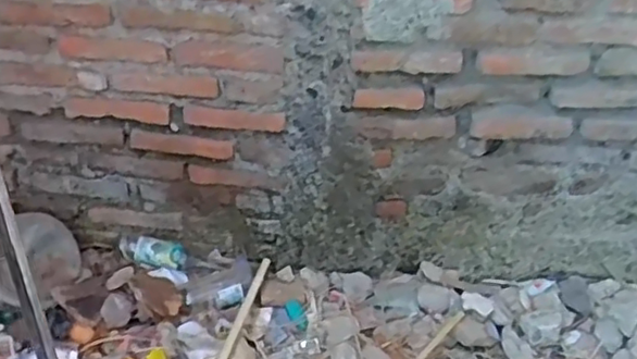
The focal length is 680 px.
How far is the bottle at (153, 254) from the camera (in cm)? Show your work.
Edges: (118, 247), (187, 259)
True size ≈ 15.3 cm
Size in pixels = √((187 - 118)² + (259 - 247)²) = 70 px
Depth = focal length · true size / size in pixels = 680 · 15.3 / 70 = 148.6 cm
